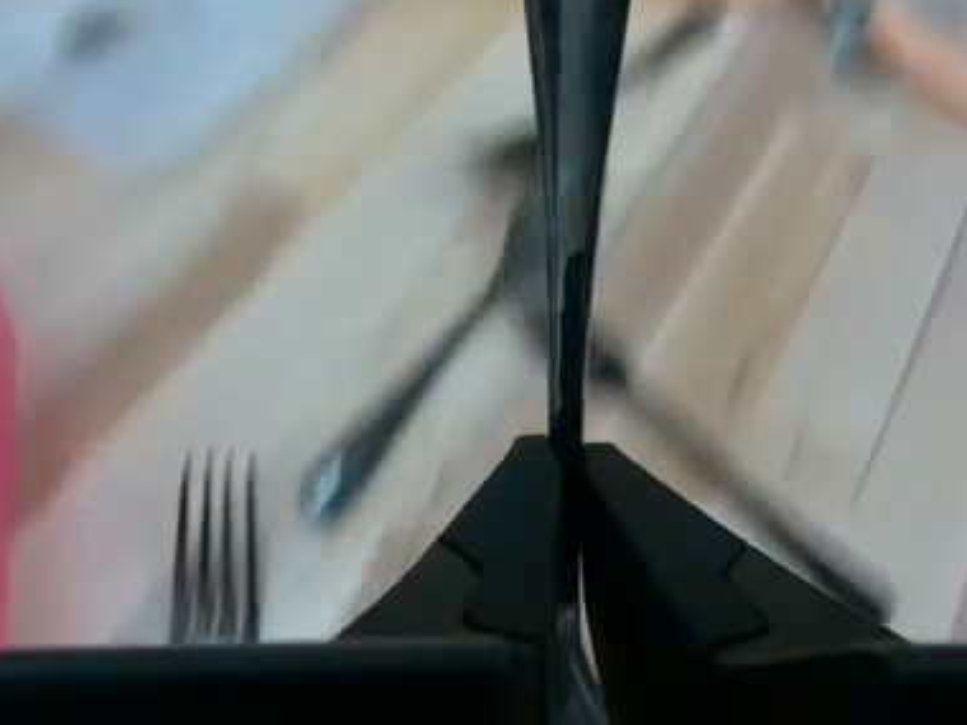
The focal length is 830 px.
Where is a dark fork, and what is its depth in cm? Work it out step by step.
Position in the image: (215, 548)
Edge pixels: (176, 544), (257, 548)
Size in pixels = sqrt((257 - 176)^2 + (548 - 544)^2) = 81 px
Actual size ≈ 2.5 cm
Distance = focal length * actual size / size in pixels = 830 * 2.5 / 81 = 25.6 cm
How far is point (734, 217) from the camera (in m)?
0.343
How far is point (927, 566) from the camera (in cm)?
27.9
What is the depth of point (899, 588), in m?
0.274
